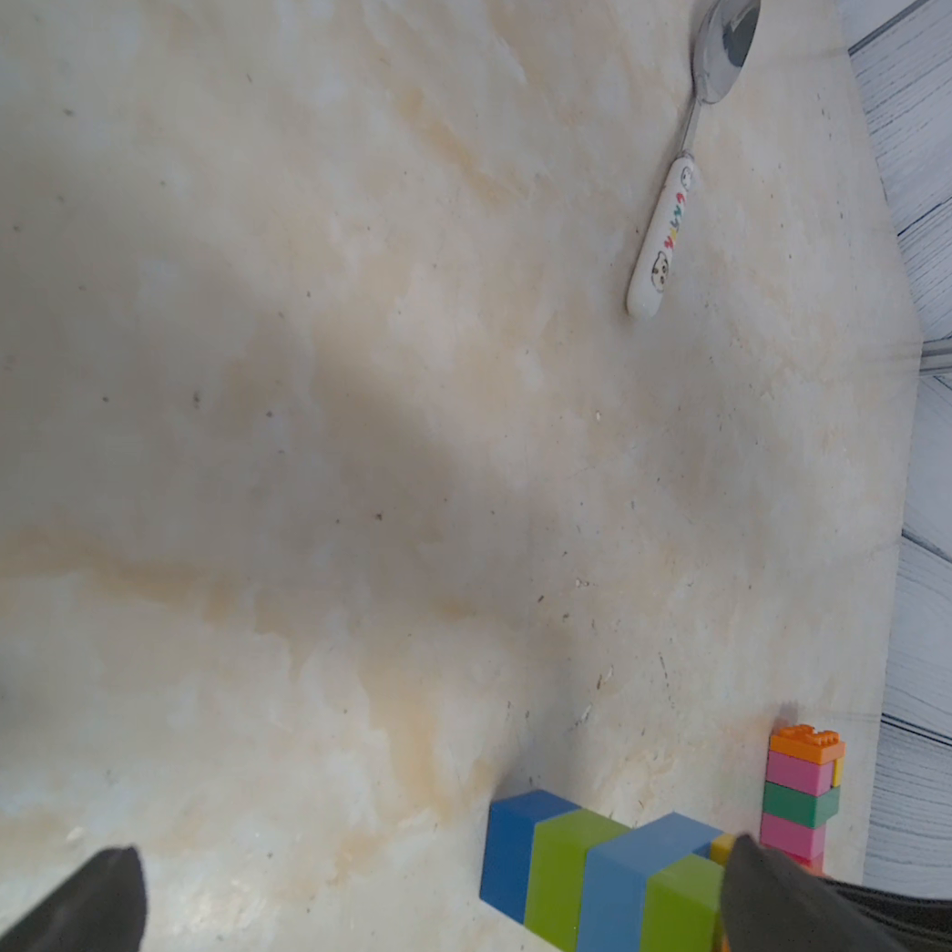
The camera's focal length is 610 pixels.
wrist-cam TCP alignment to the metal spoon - 147 millimetres to the right, then 153 millimetres up
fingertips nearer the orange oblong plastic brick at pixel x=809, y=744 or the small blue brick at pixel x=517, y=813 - the small blue brick
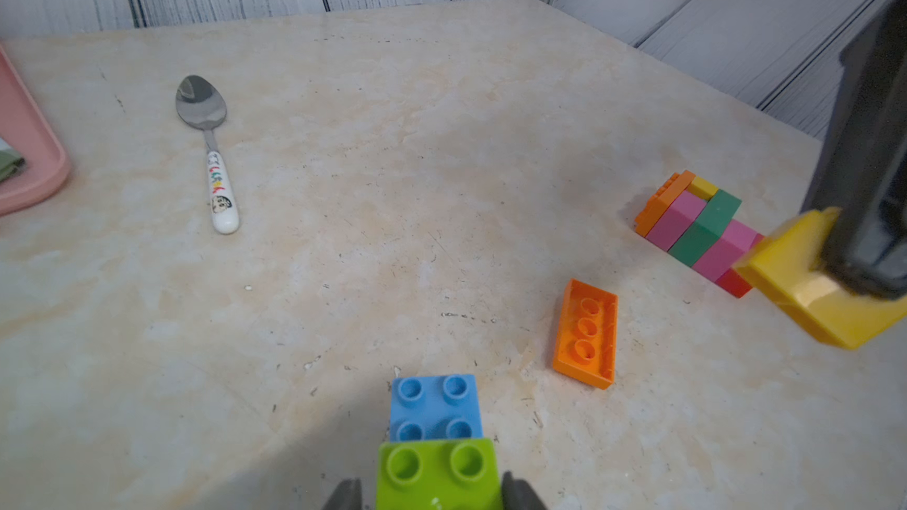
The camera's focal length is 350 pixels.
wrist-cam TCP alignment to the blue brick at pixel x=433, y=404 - 3 millimetres to the right, then 7 millimetres up
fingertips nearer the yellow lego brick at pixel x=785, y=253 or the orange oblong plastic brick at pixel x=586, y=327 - the yellow lego brick
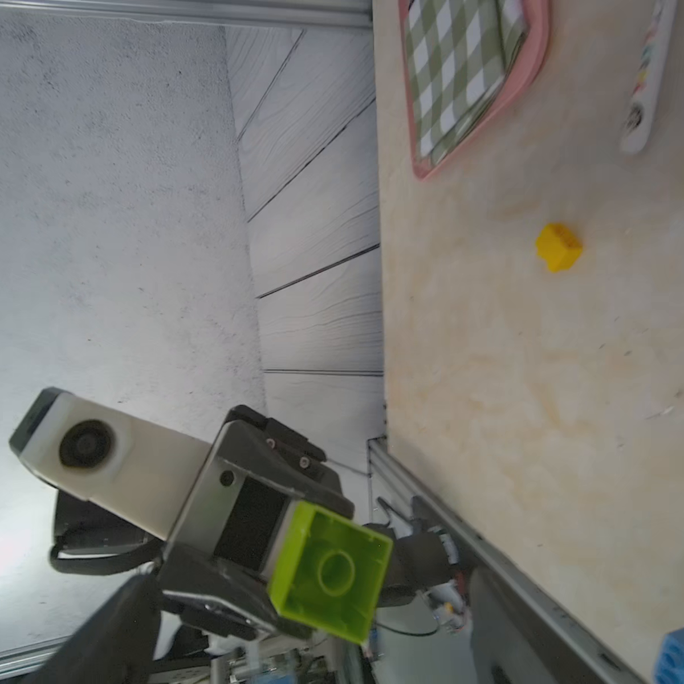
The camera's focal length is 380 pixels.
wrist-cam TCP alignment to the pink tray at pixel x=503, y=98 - 169 millimetres to the right, then 134 millimetres up
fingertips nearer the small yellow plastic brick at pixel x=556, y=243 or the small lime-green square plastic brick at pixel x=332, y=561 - the small lime-green square plastic brick
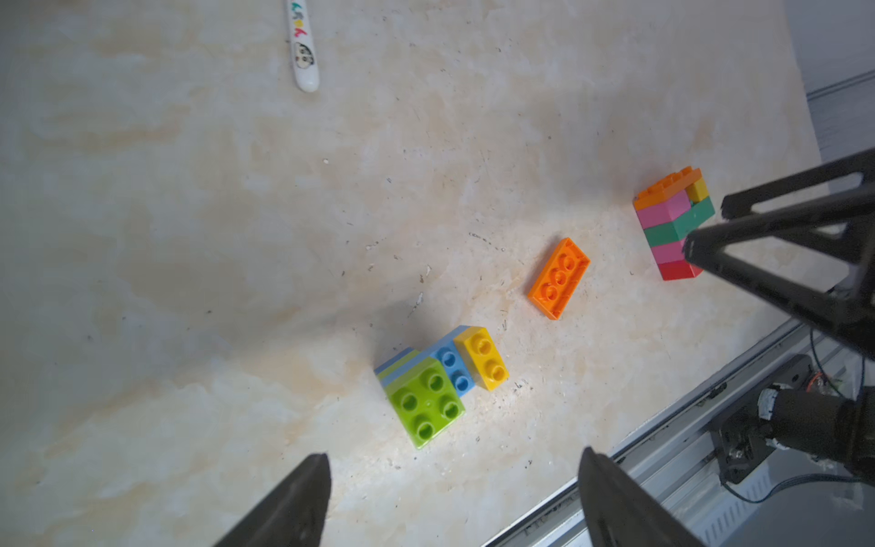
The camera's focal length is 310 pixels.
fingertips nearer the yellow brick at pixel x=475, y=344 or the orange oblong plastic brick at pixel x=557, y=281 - the yellow brick
